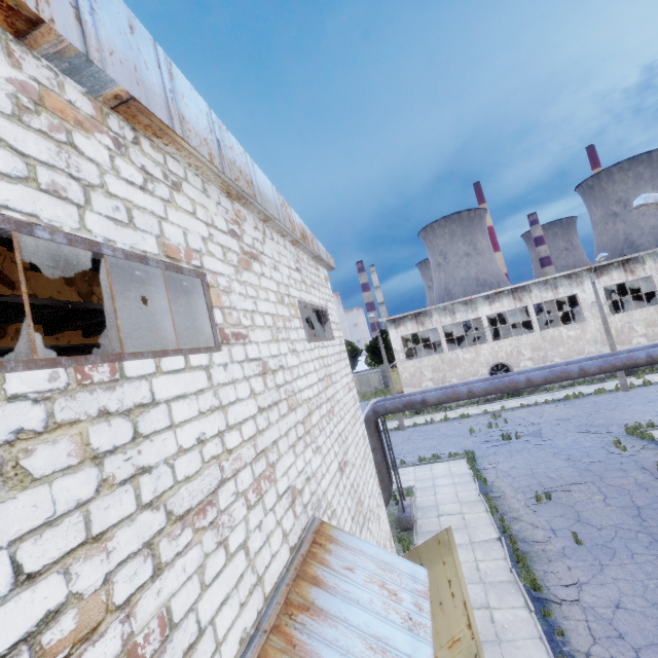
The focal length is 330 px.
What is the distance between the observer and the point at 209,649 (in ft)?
9.38

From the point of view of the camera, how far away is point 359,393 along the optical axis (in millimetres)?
53438

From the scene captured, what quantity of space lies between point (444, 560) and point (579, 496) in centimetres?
1108

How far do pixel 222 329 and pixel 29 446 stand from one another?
98.0 inches

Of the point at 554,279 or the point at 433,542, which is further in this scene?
the point at 554,279

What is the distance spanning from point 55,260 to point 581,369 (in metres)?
16.4

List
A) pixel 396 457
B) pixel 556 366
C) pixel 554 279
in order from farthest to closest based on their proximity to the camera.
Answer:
pixel 554 279 > pixel 396 457 > pixel 556 366

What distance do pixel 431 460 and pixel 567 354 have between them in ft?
61.1

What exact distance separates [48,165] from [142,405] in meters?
2.03

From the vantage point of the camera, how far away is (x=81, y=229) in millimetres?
2688

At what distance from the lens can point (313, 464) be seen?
6148 mm

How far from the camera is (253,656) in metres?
3.22

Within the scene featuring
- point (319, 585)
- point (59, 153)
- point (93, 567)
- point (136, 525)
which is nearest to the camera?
point (93, 567)

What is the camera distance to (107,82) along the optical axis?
121 inches

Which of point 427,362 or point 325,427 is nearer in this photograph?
point 325,427

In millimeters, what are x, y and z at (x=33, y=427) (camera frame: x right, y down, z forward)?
(-1814, 603, 2020)

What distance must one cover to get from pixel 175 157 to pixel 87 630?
15.4 feet

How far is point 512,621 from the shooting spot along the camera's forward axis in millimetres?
8750

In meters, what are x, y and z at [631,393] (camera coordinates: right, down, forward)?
(22.10, 4.69, 24.02)

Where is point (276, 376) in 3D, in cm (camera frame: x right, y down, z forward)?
(-89, 81, 555)

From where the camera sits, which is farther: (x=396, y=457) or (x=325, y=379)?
(x=396, y=457)

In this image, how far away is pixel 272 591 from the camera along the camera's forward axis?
13.0ft

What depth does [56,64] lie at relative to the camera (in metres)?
2.81
